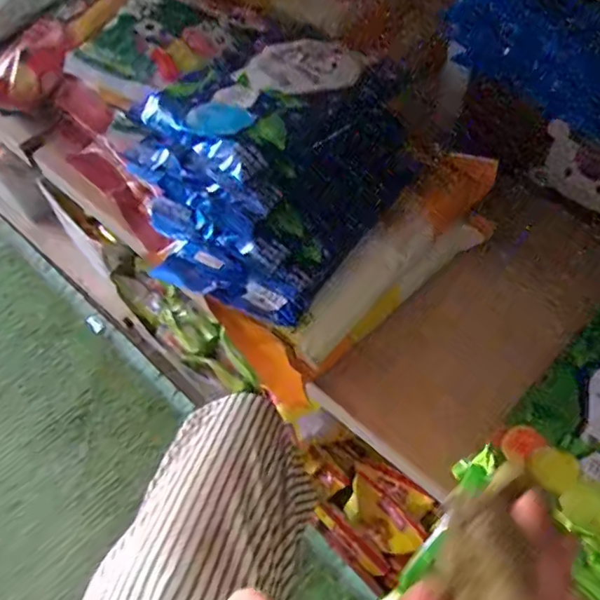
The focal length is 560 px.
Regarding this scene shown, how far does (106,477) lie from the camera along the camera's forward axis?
1.029 meters

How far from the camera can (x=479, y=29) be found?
1.760ft

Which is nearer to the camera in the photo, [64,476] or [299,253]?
[299,253]

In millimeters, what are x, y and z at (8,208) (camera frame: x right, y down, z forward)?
(-678, -213, 1294)

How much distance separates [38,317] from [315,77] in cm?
103.4

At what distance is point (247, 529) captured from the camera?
49.1 cm

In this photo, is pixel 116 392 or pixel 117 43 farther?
pixel 116 392

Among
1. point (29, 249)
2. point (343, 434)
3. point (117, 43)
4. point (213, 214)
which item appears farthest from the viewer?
point (29, 249)

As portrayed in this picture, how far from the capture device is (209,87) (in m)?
0.402

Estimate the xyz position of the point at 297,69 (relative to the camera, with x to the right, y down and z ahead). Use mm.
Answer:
(-2, -174, 420)

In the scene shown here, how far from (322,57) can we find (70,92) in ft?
1.169

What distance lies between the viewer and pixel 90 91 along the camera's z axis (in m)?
0.619

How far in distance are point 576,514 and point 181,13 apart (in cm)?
51.4

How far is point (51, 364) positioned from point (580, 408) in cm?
107.1

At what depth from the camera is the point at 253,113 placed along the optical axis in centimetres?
37.7

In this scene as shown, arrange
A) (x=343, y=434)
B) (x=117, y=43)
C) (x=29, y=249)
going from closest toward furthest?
(x=117, y=43), (x=343, y=434), (x=29, y=249)

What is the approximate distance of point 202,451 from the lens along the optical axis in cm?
55.3

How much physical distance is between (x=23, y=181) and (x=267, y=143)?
105.8 cm

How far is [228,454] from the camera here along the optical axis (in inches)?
21.72

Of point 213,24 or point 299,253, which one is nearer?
point 299,253

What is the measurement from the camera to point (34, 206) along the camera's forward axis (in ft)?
4.178

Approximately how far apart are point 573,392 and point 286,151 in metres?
0.290

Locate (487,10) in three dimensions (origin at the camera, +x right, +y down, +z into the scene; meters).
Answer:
(0.178, -0.275, 0.529)
